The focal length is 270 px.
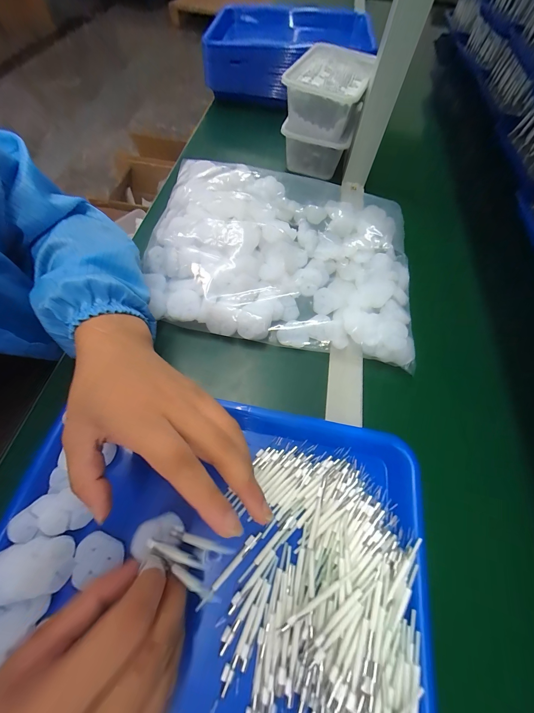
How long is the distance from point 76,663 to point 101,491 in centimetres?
8.1

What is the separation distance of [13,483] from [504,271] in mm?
963

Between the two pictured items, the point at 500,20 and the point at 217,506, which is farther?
the point at 500,20

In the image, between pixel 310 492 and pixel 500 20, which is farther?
pixel 500 20

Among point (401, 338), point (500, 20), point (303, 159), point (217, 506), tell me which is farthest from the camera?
point (500, 20)

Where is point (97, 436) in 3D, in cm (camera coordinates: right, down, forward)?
(-11.9, 5.6, 18.8)

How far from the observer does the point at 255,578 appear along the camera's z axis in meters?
0.217

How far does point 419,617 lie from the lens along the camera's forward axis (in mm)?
197

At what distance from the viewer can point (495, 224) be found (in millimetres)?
644

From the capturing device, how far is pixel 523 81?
2.111 feet

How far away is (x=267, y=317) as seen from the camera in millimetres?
309

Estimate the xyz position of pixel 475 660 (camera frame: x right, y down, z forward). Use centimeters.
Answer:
(41.1, 59.9, 52.8)

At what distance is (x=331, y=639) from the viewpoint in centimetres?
18.8

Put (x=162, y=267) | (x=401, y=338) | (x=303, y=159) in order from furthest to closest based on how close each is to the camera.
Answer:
(x=303, y=159), (x=162, y=267), (x=401, y=338)

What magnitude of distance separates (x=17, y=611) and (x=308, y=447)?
24.7cm

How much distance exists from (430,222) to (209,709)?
953mm

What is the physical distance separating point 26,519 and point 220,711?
0.195 m

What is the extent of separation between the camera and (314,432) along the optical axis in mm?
261

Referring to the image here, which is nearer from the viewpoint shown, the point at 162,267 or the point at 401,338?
the point at 401,338

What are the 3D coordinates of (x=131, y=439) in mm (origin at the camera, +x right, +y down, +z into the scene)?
(-87, 53, 172)

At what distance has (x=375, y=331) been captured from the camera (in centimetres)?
30.4

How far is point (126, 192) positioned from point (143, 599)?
1020mm

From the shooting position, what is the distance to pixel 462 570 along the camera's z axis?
2.068 feet
